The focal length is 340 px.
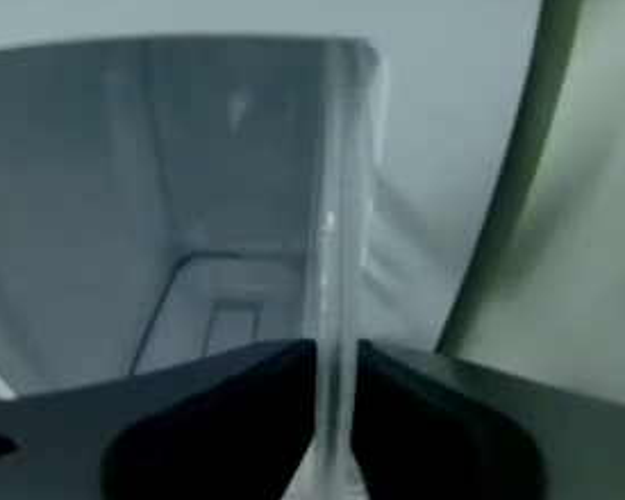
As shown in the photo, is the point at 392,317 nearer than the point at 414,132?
No

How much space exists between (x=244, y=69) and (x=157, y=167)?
0.427 feet

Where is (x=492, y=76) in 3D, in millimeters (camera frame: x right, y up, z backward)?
(36, 33, -57)

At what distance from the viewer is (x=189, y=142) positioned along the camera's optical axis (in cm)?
32.2

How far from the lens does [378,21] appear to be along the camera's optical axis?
0.054m

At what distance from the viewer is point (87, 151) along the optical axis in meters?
0.208

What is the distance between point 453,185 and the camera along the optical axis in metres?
0.074

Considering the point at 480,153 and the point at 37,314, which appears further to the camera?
the point at 37,314

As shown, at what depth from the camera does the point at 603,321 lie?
0.069 metres

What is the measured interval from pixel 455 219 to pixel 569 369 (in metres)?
0.053

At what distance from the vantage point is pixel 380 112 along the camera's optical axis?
0.211ft

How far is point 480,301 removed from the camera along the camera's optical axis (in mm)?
119

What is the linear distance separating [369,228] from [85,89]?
21.6 cm

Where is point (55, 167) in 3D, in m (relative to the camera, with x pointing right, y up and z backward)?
(-0.158, 0.044, -0.179)

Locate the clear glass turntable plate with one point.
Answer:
[328, 203]

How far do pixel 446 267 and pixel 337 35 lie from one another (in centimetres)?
6.8

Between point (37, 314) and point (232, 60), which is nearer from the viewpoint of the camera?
point (37, 314)

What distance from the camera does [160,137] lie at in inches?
12.07
